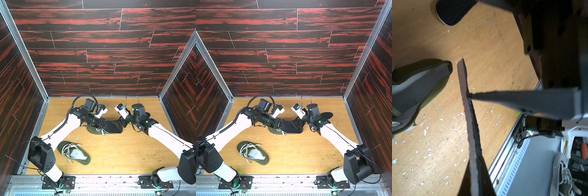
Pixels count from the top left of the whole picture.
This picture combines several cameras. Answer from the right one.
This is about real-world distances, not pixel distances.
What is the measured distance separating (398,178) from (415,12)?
347 millimetres

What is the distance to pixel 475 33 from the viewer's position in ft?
1.190

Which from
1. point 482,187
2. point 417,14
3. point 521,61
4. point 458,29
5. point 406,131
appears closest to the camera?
point 482,187

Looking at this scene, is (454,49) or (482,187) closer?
(482,187)

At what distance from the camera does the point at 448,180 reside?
10.69 inches

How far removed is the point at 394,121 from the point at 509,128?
0.392m

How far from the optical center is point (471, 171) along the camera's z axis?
74 mm

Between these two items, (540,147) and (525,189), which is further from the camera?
(540,147)

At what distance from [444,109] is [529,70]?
1.595 ft

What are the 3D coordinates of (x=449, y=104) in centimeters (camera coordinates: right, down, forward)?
(-11.1, 1.7, 28.6)

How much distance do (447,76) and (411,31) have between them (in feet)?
0.446

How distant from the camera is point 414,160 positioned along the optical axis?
0.220 metres

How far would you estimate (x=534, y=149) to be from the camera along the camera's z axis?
0.575 metres

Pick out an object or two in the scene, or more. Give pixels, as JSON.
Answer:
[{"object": "insole", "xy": [471, 118]}]

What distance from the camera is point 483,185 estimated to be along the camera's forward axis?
6.5cm

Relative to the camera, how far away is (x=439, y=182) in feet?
0.839

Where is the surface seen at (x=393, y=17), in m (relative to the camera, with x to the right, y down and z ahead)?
(-0.206, -0.161, 0.206)

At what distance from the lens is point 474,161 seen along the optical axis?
0.076m
